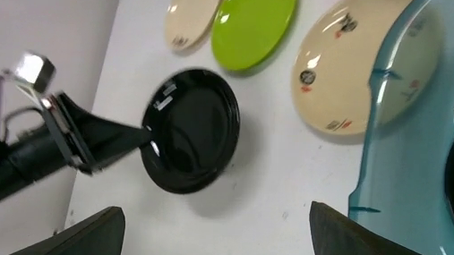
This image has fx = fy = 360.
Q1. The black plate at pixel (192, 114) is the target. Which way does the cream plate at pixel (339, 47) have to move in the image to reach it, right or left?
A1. left

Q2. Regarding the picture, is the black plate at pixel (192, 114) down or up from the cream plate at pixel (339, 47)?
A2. down

